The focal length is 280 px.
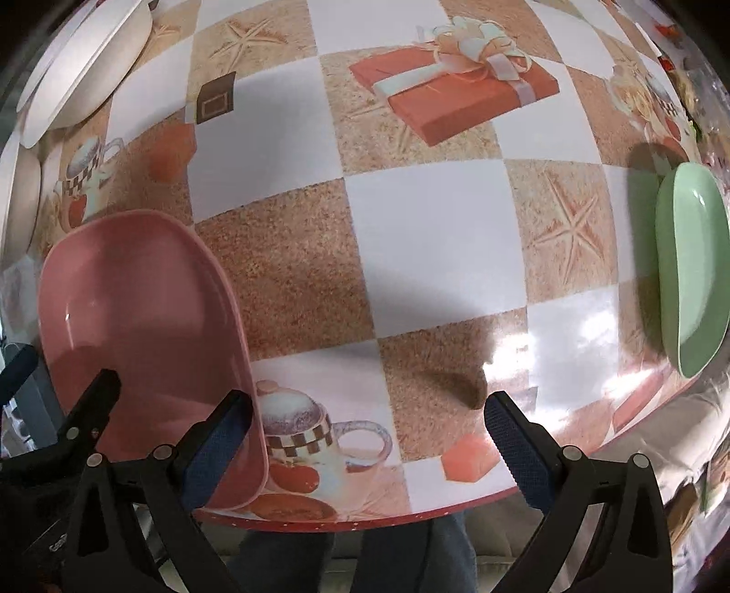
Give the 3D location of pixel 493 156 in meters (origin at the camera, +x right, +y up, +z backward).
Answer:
(0.057, 0.069, -0.103)

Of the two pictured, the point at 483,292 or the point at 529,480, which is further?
the point at 483,292

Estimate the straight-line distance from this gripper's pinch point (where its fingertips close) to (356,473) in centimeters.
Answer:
5.3

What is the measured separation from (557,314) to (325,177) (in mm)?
125

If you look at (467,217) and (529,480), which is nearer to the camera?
(529,480)

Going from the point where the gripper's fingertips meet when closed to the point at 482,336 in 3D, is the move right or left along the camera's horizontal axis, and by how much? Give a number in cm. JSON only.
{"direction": "right", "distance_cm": 5.0}

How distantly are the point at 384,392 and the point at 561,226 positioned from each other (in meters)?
0.12

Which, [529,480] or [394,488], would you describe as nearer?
[529,480]

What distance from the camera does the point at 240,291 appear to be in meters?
0.12

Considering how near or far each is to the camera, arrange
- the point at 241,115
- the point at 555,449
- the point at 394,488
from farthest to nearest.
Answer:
the point at 394,488 > the point at 241,115 > the point at 555,449

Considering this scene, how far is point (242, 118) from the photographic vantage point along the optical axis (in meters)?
0.10

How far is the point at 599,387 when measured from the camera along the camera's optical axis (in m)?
0.12

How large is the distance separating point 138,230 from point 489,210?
0.17 m

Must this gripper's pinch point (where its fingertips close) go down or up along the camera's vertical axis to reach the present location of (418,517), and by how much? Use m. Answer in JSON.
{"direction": "down", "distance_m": 0.094}

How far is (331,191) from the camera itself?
10.7 cm

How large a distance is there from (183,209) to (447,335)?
0.14m

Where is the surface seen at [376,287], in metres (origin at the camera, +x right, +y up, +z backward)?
(0.004, 0.009, -0.113)

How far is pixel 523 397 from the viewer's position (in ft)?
0.41

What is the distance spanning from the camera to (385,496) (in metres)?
0.14

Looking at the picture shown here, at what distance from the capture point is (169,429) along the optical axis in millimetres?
128

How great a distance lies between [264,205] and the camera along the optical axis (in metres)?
0.11

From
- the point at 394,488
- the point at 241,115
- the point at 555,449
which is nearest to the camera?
the point at 555,449

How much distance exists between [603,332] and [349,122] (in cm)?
17.1

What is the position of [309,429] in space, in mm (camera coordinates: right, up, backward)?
(-29, -59, -129)

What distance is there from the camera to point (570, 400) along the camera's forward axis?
12.5cm

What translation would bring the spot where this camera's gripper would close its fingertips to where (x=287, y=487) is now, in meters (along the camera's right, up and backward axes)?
(-0.048, -0.068, -0.007)

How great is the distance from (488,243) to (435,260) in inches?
1.00
